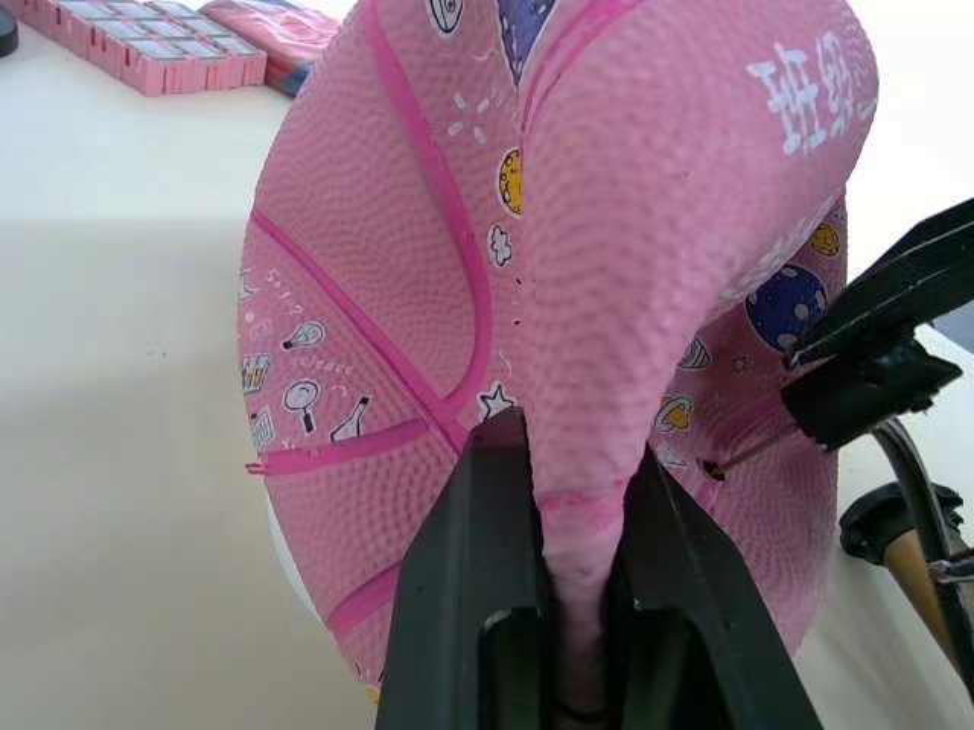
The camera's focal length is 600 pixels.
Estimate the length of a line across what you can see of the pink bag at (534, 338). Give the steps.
Real size ≈ 12.4 cm
Opposite edges: (239, 310), (780, 362)
Apparent size = sqrt((780 - 239)^2 + (362 - 310)^2) = 543 px
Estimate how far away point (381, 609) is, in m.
0.10
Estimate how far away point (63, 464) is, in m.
0.15
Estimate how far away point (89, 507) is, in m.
0.14
